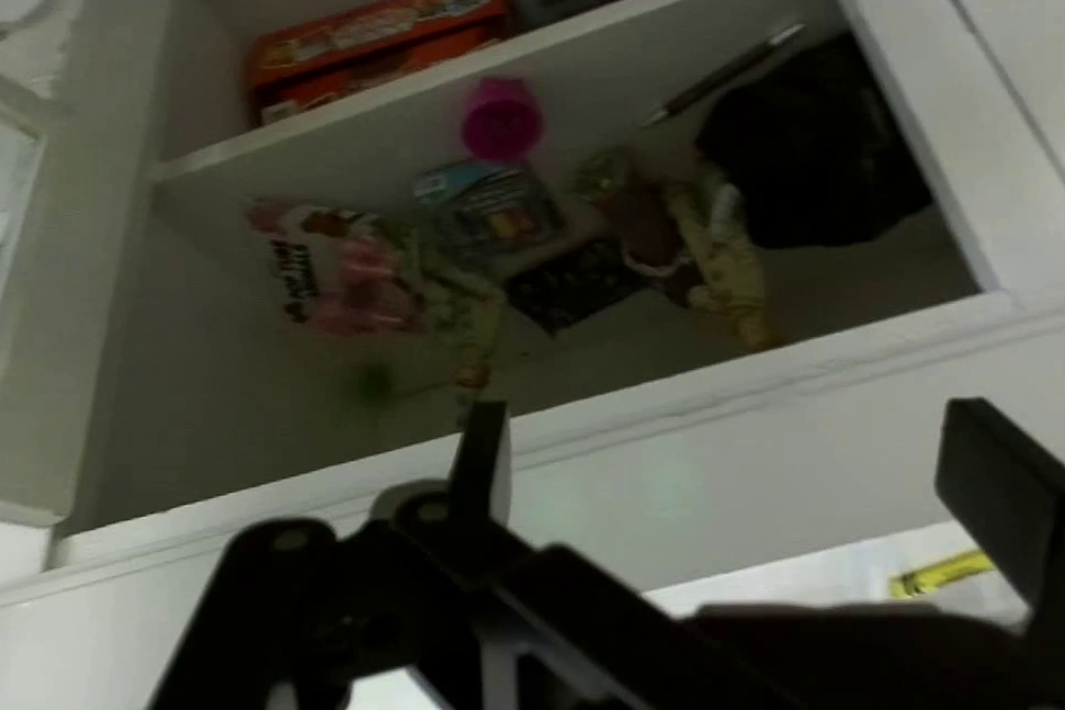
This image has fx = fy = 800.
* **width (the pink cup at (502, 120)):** 5.6 centimetres
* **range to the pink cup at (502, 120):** 56.9 centimetres
